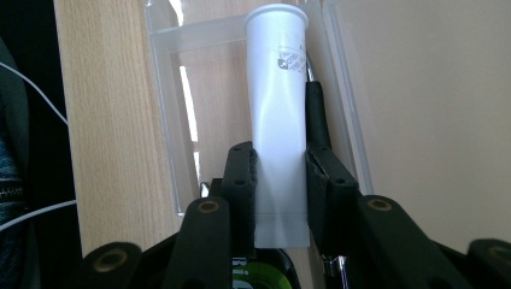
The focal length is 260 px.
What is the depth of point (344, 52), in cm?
12.3
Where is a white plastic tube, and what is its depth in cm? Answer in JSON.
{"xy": [275, 22], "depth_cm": 8.2}
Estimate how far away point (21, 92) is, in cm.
19.4
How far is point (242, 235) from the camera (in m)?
0.073
